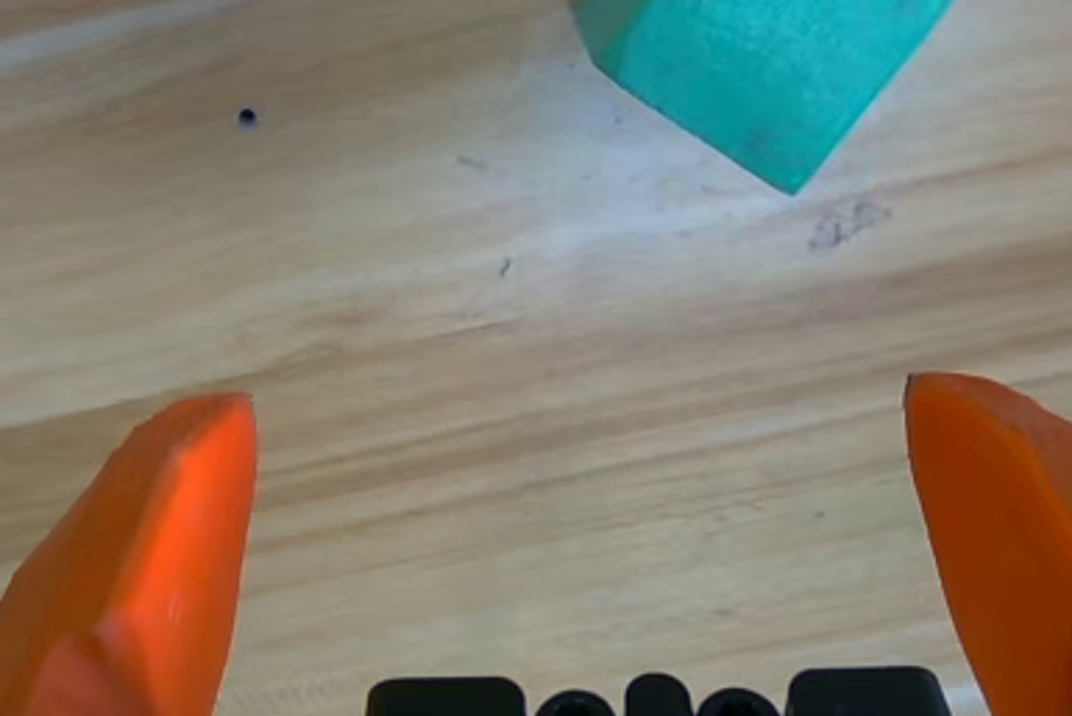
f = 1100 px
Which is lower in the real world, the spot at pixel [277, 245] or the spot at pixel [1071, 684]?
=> The spot at pixel [277, 245].
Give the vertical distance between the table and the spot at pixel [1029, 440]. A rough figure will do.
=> 11 centimetres.
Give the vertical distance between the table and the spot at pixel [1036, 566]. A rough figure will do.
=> 12 centimetres.
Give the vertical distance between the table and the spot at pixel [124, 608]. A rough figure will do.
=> 13 centimetres.
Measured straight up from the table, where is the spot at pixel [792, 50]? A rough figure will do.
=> 4 centimetres.
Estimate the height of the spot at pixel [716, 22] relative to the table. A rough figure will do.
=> 4 centimetres.
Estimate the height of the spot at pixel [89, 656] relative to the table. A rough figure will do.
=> 13 centimetres.
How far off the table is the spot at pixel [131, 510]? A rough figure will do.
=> 12 centimetres.
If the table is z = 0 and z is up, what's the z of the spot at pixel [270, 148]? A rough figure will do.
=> 0 centimetres.
